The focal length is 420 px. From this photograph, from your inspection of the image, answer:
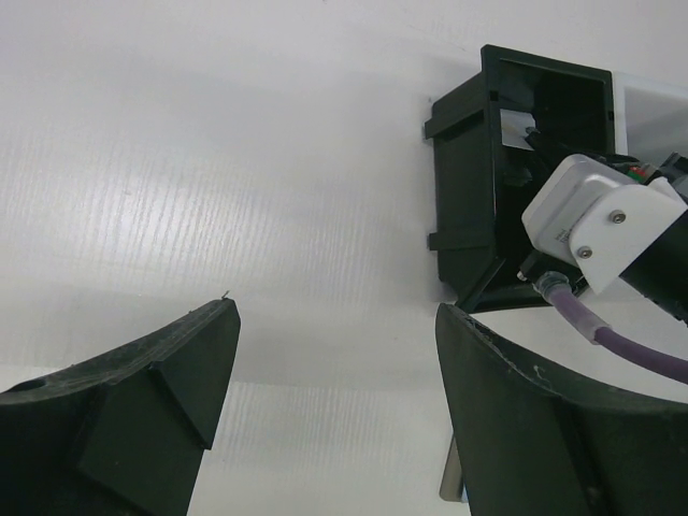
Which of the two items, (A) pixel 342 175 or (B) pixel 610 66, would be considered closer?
(A) pixel 342 175

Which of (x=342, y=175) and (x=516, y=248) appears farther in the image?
(x=342, y=175)

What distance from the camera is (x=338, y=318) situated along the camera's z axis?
1.027 ft

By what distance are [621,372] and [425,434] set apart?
0.23m

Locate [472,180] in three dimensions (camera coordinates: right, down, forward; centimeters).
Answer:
(8.7, -5.7, 29.2)

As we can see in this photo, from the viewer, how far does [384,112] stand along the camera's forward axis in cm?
33.4

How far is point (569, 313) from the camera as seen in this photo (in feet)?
0.58

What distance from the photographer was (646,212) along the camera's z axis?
0.17 metres

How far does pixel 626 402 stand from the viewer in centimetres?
6.2

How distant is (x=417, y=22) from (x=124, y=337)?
0.33 metres

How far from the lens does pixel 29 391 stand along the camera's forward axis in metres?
0.07

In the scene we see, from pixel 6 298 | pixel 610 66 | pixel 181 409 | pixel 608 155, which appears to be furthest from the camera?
pixel 610 66

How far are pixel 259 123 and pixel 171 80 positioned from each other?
0.209 feet

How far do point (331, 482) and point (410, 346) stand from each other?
116mm

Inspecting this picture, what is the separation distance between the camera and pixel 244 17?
0.979ft

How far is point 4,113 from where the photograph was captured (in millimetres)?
248

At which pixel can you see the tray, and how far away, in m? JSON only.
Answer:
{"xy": [470, 160], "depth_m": 0.294}

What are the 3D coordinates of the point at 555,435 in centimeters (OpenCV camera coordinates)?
(3.1, 2.6, 6.1)
